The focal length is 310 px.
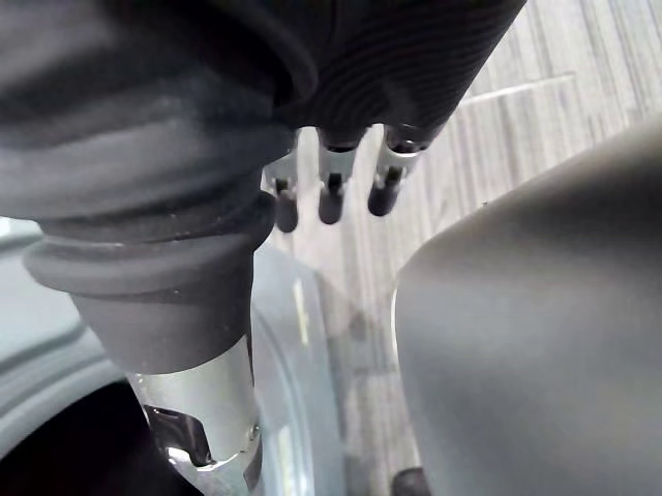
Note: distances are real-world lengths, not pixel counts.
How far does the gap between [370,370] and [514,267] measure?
52.9cm

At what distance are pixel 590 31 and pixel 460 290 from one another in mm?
737

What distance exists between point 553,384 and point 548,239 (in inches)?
1.32

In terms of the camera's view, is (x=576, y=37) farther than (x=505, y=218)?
Yes

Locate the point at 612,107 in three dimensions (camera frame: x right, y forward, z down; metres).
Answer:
(0.469, 0.491, -0.246)

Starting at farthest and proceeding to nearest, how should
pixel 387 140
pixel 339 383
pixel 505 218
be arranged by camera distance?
pixel 339 383, pixel 387 140, pixel 505 218

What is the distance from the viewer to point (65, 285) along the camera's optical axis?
4.6 centimetres

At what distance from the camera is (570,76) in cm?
51.6

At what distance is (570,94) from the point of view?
51.2 cm

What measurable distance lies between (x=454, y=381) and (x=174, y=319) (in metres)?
0.054

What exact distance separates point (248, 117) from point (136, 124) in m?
0.014

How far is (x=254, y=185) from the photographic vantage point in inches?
2.12

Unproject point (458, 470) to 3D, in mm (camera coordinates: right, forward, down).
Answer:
(32, 72, 49)

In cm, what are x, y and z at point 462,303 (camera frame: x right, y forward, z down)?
(2.7, 6.0, 0.8)

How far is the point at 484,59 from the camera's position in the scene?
0.073m

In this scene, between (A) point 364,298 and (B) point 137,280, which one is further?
(A) point 364,298

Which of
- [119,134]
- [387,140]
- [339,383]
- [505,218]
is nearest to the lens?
[119,134]

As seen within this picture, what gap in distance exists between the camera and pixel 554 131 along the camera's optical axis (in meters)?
0.514

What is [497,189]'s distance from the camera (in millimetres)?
531

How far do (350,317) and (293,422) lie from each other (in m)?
0.270

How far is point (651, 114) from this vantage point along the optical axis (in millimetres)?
474

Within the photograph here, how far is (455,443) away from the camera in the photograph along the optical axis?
67 millimetres
